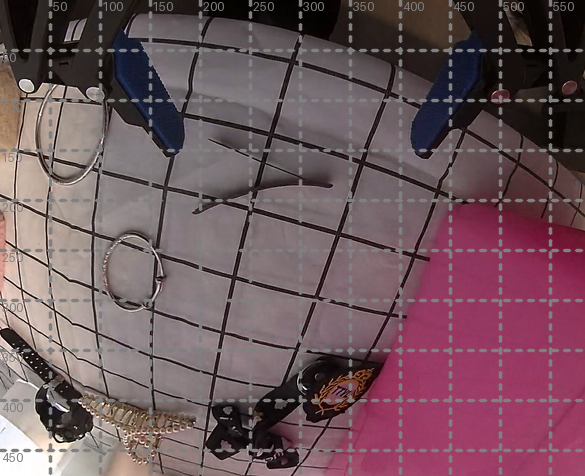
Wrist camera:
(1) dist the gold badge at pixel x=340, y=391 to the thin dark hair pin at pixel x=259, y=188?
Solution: 0.141 m
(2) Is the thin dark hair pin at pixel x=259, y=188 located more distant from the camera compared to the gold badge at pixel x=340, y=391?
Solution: no
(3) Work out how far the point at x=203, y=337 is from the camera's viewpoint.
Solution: 0.169 m
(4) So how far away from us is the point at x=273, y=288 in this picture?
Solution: 0.159 m
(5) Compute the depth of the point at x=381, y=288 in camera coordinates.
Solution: 0.160 m
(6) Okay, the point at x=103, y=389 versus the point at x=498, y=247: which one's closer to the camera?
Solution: the point at x=498, y=247
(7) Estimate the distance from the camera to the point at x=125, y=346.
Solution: 0.172 m
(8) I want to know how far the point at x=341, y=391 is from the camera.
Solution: 0.172 m
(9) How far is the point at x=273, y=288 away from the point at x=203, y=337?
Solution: 0.059 m
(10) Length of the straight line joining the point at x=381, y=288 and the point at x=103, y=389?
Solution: 0.251 m
